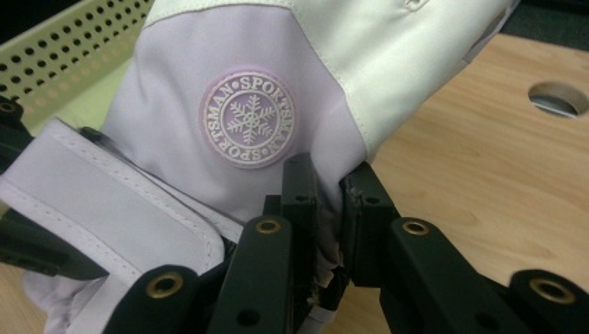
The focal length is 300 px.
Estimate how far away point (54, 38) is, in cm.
33.6
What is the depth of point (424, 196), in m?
0.250
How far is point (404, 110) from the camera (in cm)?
9.2
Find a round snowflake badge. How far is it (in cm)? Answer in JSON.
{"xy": [247, 118], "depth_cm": 9.1}
